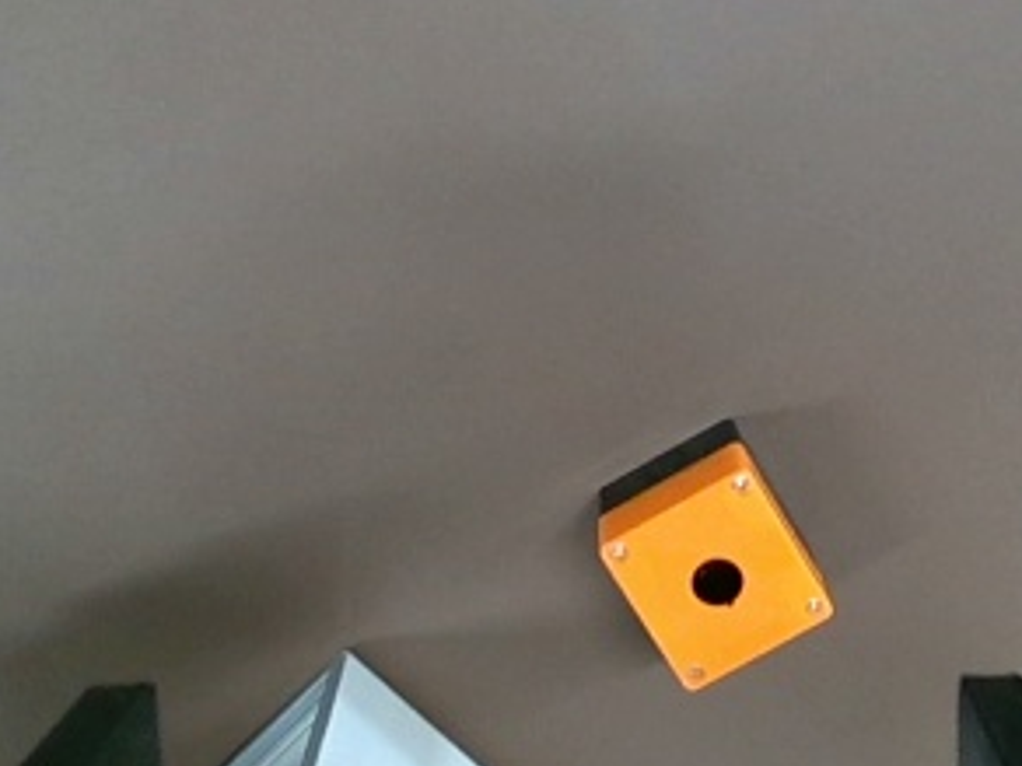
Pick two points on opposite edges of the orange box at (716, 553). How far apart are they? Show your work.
Physical size ≈ 7.3 cm
Edge pixels: (631, 603), (782, 515)
Apparent size = √((782 - 631)² + (603 - 515)²) = 175 px
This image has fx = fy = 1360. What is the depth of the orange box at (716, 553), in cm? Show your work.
Depth = focal length × physical size / apparent size = 1360 × 7.3 / 175 = 56.7 cm
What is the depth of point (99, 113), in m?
0.578
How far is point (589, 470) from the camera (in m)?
0.618
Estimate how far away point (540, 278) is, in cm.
59.9
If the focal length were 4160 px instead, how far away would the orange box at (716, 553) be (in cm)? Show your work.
Depth = focal length × physical size / apparent size = 4160 × 7.3 / 175 = 173.5 cm
